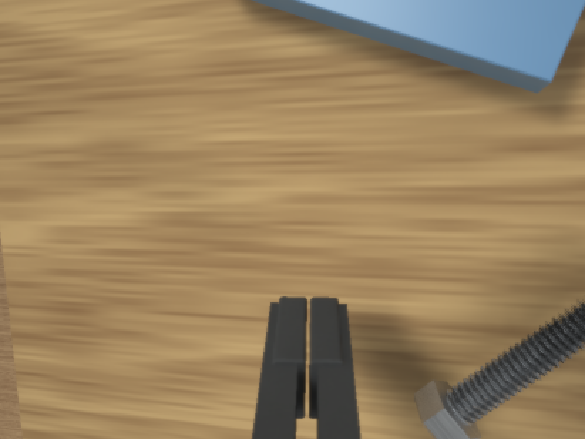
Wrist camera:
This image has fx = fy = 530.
Depth estimate for the bolt seen at (525, 362), please. (Unit: cm) Just the number.
14.3
Check whether the distance from the camera to the point at (234, 26) exceeds 7.4cm.
yes
What depth would a depth sensor at the camera report for the point at (504, 56) (cm)? Just the number.
12.5
Need the farther of the point at (29, 94) and the point at (407, 208) from the camera.
point at (29, 94)
Between the point at (463, 193) and the point at (110, 282), which is nearer the lens?
point at (463, 193)
What depth would a depth sensor at the camera report for the point at (39, 436) (cm)? Just the number.
21.7
In the actual world, the point at (110, 282) is how far from the point at (407, 208) (cm)? Just the number.
11.2
